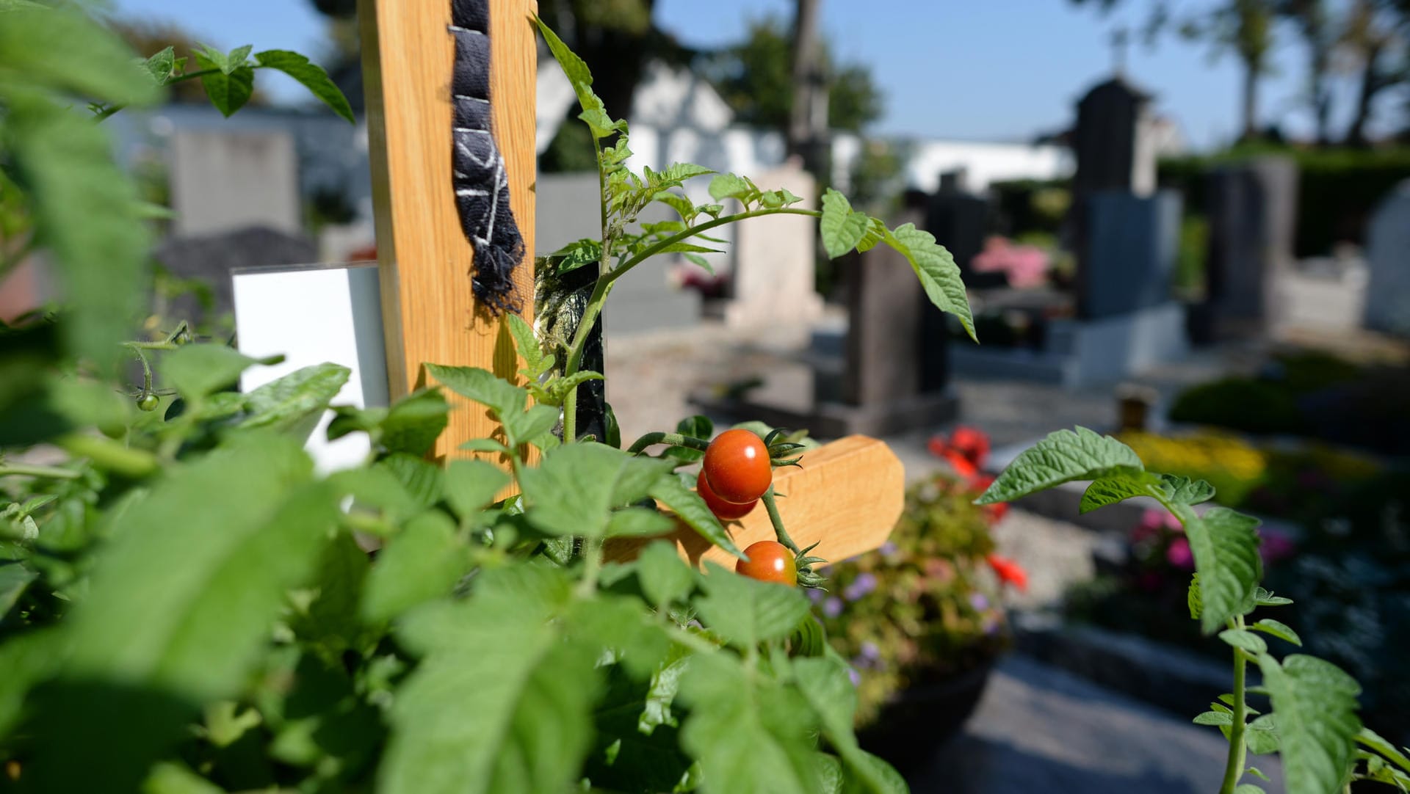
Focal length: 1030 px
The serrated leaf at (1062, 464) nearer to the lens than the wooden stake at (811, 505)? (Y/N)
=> Y
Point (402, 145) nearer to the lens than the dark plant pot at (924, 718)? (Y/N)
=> Y
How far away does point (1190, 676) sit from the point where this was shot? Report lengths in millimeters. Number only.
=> 1924
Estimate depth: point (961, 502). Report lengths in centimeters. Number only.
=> 174
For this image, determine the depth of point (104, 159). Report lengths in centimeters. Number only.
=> 29
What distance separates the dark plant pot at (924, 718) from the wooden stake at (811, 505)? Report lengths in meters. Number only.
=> 1.08
